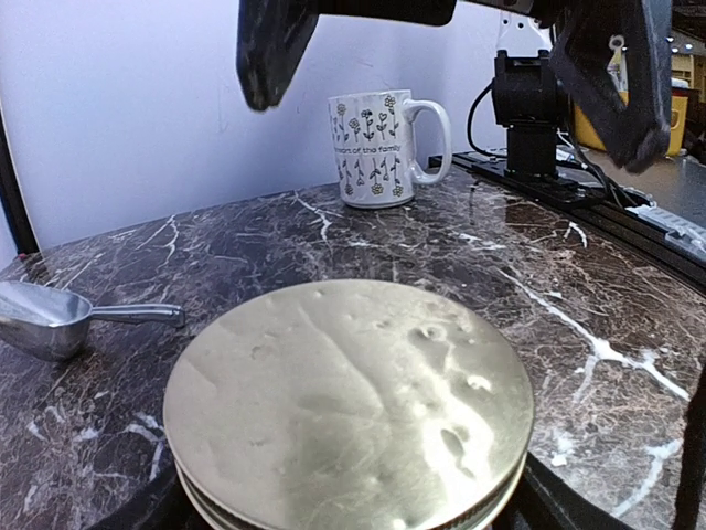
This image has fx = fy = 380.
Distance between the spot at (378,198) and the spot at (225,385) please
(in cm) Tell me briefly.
Looks like 33 cm.

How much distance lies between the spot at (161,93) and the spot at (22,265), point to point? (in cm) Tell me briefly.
Close to 33 cm.

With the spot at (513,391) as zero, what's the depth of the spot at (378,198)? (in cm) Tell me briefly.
31 cm farther.

